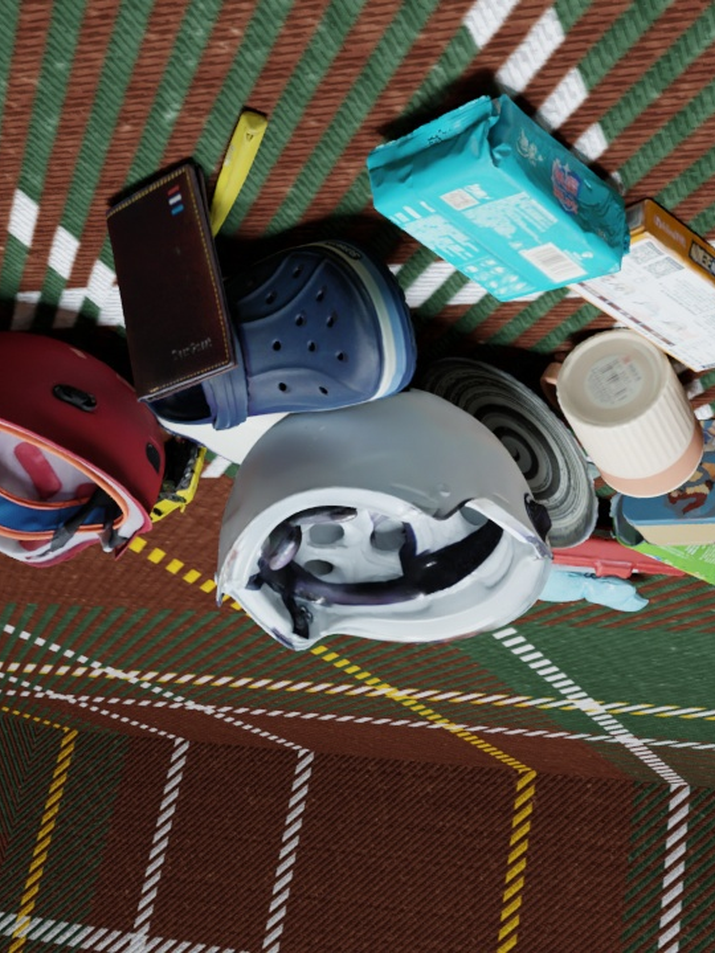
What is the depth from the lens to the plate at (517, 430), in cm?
92.5
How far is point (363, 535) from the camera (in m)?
0.807
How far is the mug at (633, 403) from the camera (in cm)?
85.7
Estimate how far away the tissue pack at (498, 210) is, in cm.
65.8
